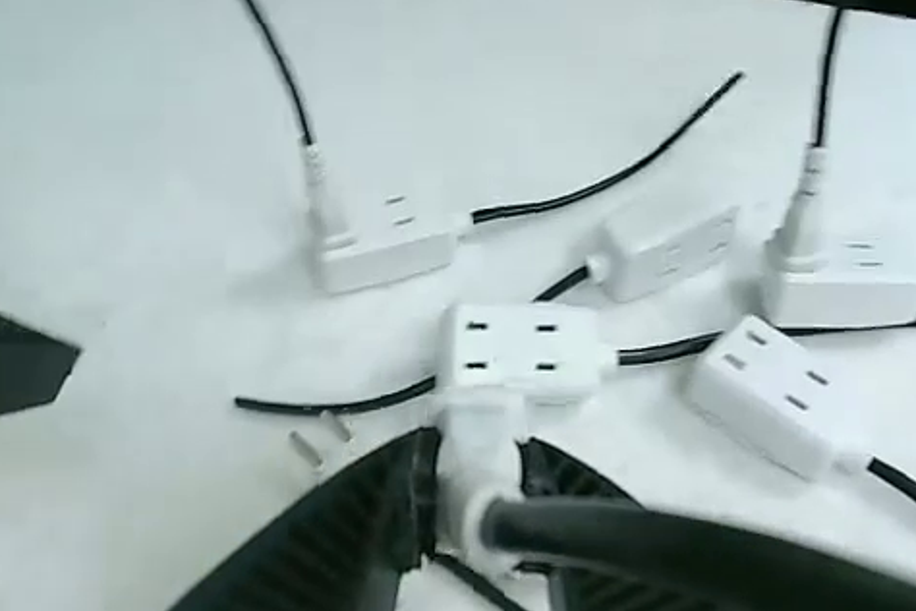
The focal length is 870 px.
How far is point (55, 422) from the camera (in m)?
0.28
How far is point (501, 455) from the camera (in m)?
0.13
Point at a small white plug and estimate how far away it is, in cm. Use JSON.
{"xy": [493, 472], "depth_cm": 12.2}
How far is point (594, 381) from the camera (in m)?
0.26
